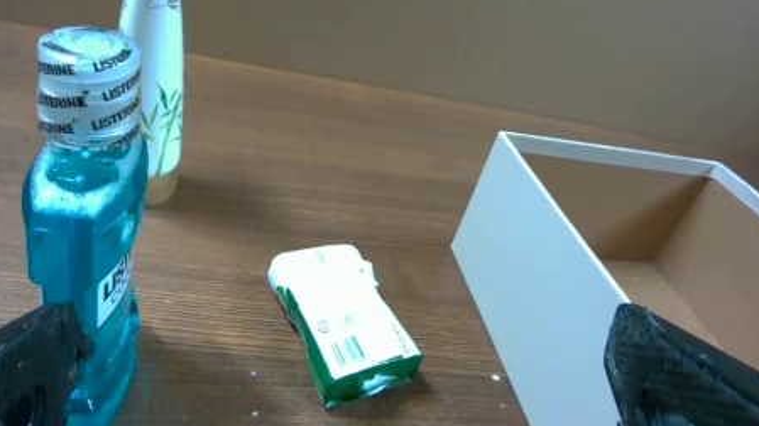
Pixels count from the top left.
Tell me the width of the green-and-white soap packet in the real world. Report lengths in mm.

Close to 48 mm.

The green-and-white soap packet — real length in mm?

Roughly 88 mm.

